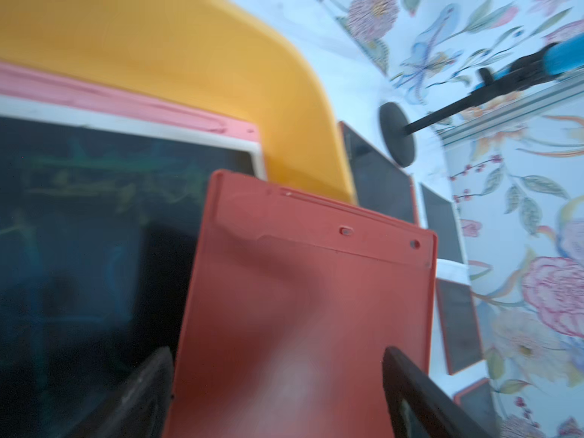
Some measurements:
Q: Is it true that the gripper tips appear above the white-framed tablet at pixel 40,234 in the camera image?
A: no
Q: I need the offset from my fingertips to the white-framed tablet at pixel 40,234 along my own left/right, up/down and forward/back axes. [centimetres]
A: 10.2 centimeters to the left, then 3.5 centimeters up, then 3.0 centimeters forward
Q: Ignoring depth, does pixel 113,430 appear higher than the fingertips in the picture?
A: no
